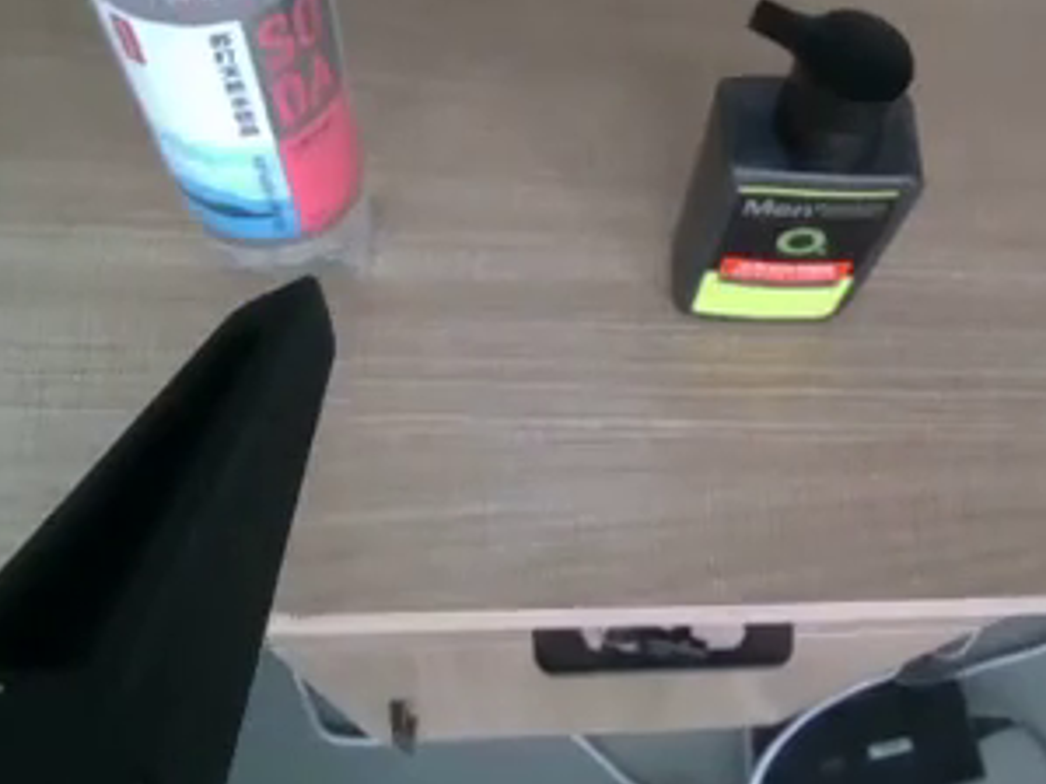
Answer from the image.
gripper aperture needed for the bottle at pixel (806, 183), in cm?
About 6.9 cm, judging by the image.
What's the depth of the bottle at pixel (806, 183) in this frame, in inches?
14.0 in, roughly.
